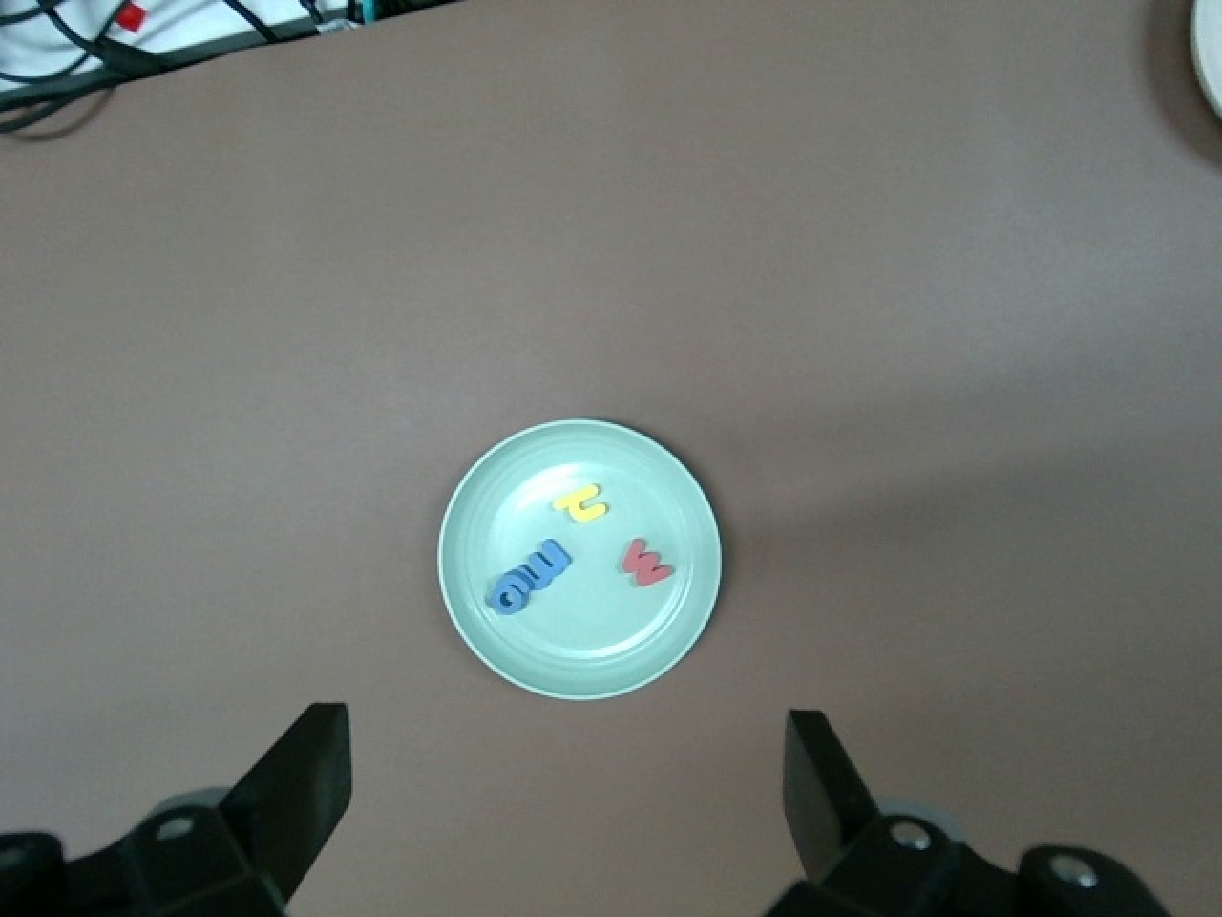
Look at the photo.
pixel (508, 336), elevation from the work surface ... 0.000 m
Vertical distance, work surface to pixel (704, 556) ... 0.018 m
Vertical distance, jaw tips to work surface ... 0.381 m
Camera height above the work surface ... 0.541 m
